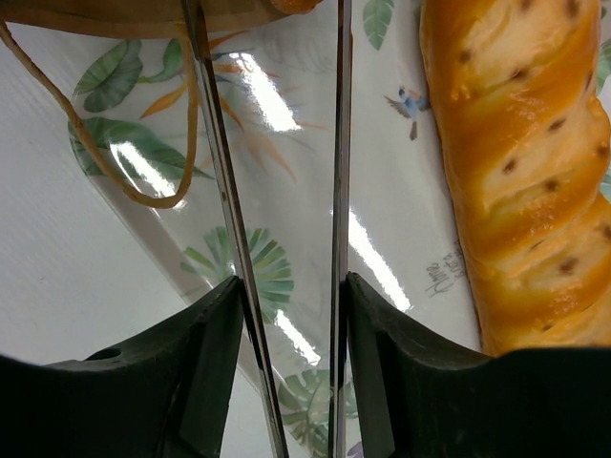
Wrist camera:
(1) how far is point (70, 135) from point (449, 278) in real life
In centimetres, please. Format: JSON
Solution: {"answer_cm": 24.8}
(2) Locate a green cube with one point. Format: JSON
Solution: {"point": null}
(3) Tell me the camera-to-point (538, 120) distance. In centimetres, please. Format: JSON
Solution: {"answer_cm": 17.9}
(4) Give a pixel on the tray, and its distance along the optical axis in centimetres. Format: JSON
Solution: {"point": [278, 268], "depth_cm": 24.0}
